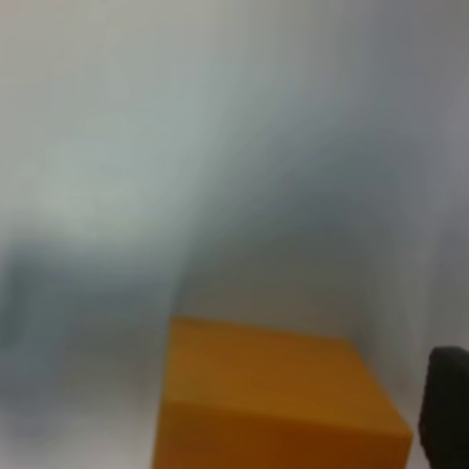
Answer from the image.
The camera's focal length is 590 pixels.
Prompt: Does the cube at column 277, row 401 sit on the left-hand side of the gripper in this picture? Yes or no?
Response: no

